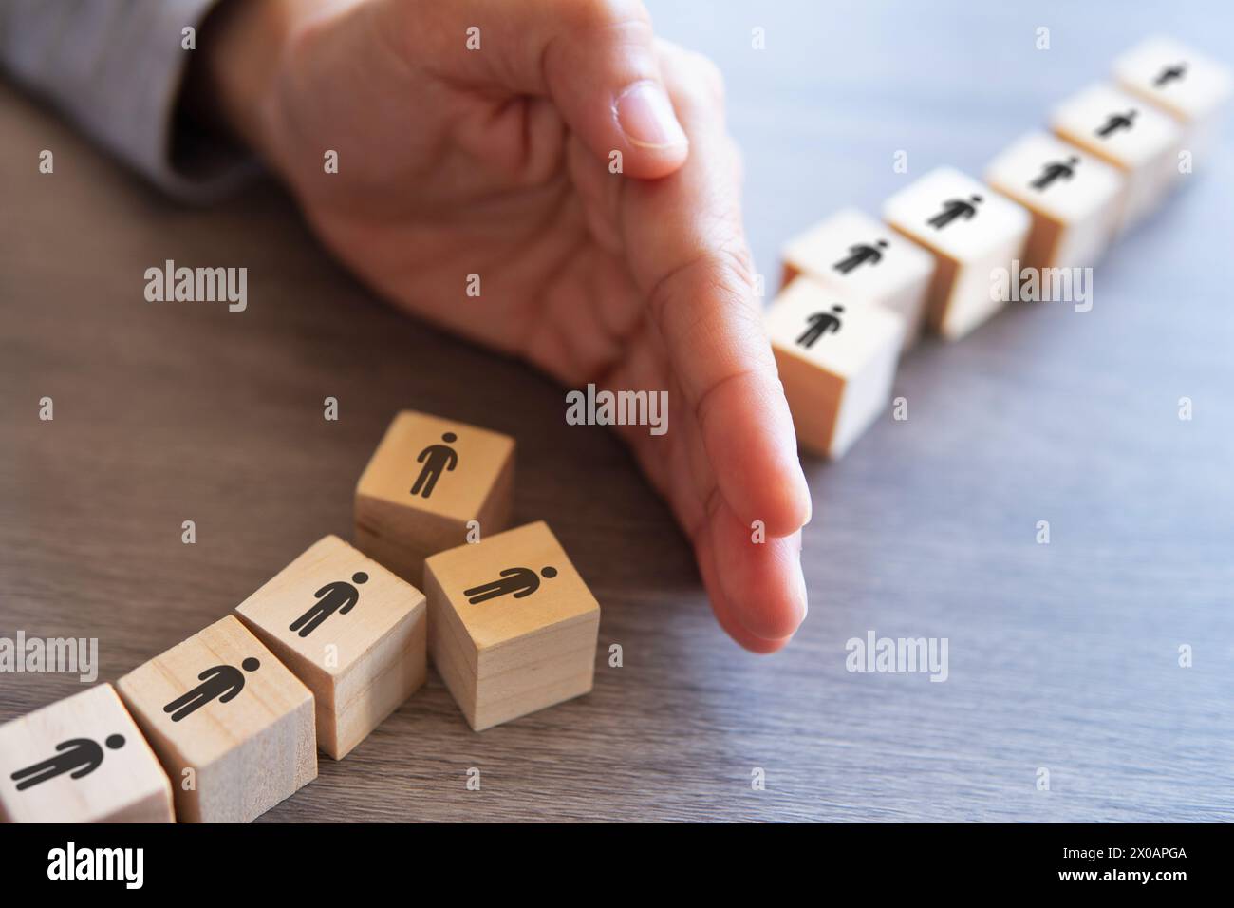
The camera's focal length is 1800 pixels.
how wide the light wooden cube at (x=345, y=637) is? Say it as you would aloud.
two centimetres

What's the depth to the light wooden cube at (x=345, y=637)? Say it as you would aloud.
twenty-five centimetres

